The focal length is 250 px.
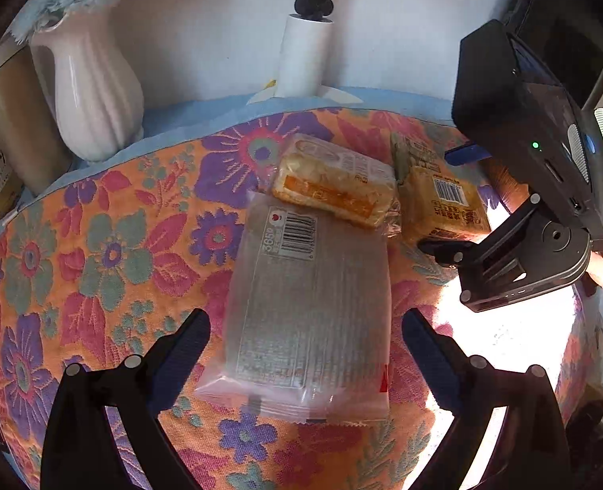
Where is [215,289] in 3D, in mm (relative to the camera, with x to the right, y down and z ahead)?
(-53, 28, 143)

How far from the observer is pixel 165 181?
0.559 feet

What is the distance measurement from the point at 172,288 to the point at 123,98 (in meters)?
0.169

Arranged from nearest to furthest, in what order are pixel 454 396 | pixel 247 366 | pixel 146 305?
pixel 454 396
pixel 247 366
pixel 146 305

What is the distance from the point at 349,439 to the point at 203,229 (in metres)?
0.165

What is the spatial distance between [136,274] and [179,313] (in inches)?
1.67

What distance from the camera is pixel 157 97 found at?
0.223 metres

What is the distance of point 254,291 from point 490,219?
0.848 feet

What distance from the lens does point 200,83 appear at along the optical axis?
23.5 cm

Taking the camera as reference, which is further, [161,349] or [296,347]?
[296,347]

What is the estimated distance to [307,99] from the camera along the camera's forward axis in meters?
0.210

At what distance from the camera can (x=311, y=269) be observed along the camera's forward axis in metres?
0.129

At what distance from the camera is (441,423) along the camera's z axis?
115 mm

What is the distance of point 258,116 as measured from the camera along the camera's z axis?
193 millimetres

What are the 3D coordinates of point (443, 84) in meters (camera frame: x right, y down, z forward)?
(0.281, -0.320, 0.350)

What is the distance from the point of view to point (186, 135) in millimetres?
186

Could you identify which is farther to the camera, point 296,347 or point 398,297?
point 398,297

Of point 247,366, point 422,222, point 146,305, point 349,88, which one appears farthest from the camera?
point 349,88

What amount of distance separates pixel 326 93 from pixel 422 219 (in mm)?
204

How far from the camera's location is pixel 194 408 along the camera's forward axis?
10.6 cm

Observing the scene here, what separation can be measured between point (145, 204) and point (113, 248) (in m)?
0.042

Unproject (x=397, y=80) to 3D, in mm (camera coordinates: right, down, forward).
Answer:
(164, -281, 327)

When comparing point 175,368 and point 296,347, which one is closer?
point 175,368
